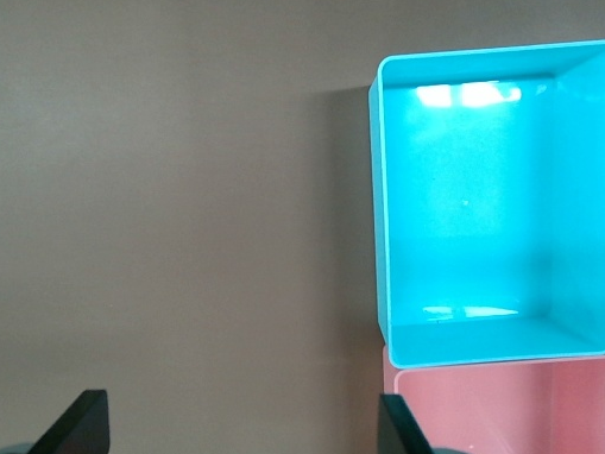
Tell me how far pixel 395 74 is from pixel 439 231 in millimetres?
199

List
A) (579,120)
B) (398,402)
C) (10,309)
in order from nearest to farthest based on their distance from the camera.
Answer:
(398,402), (579,120), (10,309)

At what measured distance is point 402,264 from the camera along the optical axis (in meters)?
0.584

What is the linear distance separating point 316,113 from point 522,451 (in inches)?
20.50

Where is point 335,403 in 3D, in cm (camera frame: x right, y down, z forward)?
(4.3, 23.2, 60.2)

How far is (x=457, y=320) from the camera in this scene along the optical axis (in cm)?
59.8

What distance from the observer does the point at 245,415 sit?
0.599m

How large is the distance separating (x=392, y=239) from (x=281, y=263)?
142 millimetres

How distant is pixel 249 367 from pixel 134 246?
8.38 inches

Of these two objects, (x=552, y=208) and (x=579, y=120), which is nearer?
(x=579, y=120)

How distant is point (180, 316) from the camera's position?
577 mm

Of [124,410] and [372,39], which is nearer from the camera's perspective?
[372,39]

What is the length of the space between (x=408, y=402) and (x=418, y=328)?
104 millimetres

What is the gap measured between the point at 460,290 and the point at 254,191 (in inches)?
11.35

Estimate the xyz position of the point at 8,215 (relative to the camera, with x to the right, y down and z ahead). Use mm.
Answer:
(-365, -14, 549)

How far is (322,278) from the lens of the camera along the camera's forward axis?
1.899 ft

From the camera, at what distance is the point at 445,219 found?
1.900ft

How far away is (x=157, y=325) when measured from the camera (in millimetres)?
577

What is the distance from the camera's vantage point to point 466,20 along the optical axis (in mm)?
545

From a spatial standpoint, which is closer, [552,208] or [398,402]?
[398,402]

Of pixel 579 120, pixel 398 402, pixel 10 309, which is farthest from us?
pixel 10 309

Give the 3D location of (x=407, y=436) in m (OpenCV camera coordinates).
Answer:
(0.027, 0.055, 0.120)

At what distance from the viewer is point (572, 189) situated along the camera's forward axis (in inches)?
21.49
